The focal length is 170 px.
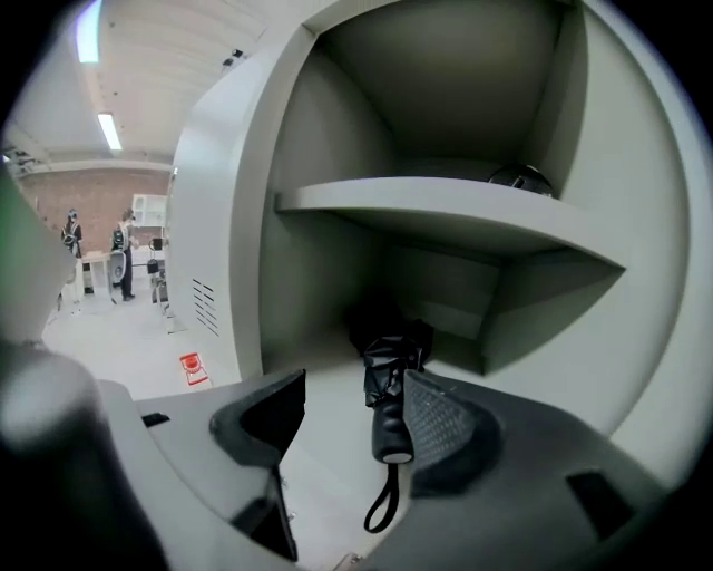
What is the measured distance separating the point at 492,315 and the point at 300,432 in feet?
1.287

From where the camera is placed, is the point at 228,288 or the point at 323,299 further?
the point at 323,299

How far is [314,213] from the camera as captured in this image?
8.32 inches

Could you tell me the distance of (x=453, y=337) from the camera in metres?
0.368

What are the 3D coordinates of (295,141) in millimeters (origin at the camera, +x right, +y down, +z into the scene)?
(-66, -160, 145)

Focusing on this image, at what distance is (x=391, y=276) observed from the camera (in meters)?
0.460

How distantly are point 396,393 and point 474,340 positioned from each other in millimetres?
335

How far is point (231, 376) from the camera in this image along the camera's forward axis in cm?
16.5

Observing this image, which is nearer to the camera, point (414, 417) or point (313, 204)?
point (414, 417)

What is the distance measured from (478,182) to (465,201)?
0.013 m

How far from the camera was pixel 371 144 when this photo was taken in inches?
10.07

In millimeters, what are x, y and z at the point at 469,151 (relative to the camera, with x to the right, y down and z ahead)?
(258, -310, 279)

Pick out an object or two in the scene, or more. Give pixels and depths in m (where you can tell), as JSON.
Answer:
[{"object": "shelf", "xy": [446, 218]}, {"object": "umbrella", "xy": [388, 375], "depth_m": 0.156}]

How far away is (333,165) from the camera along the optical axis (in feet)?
0.666

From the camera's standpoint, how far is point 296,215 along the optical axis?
0.621ft

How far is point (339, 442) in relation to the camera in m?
0.119

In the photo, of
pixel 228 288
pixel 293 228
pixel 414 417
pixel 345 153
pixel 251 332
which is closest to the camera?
pixel 414 417

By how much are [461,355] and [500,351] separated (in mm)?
95
